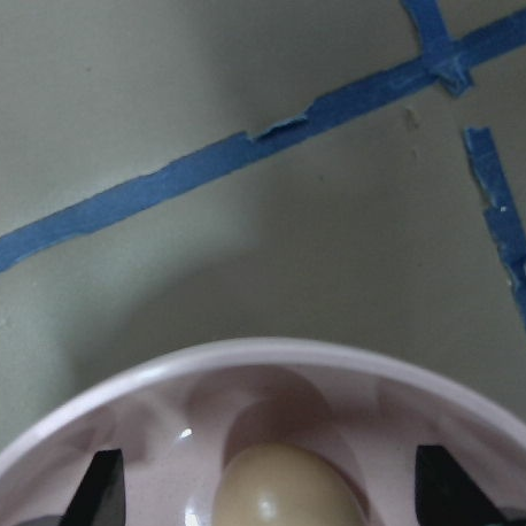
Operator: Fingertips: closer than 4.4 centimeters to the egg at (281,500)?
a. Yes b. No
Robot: a
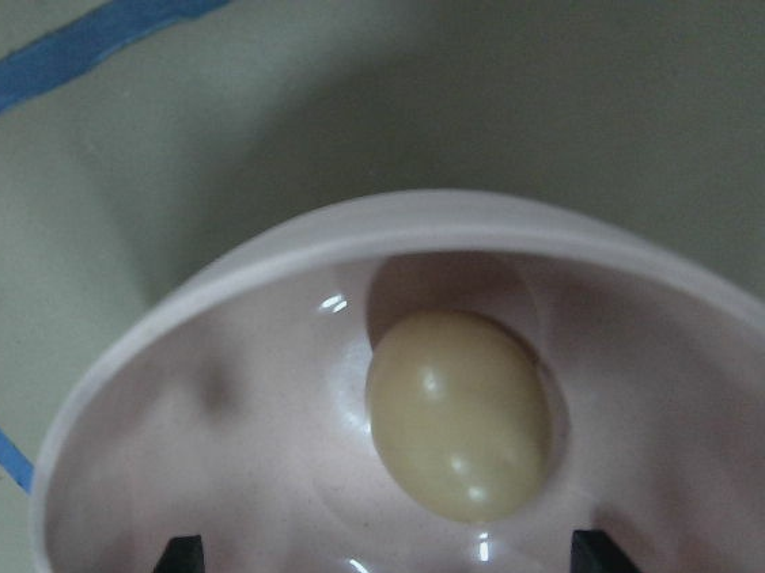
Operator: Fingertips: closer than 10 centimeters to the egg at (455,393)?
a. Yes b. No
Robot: a
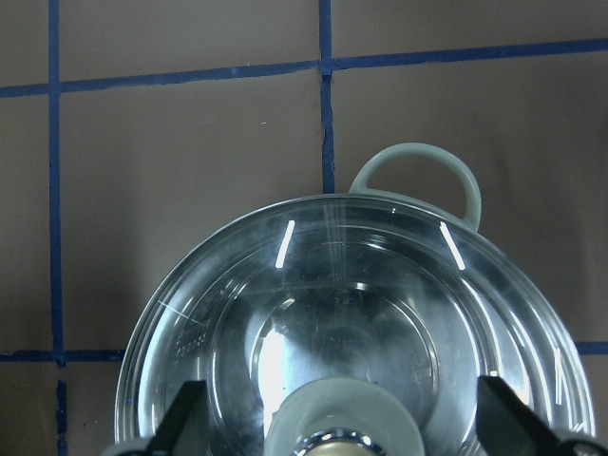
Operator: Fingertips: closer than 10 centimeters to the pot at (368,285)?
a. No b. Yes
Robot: a
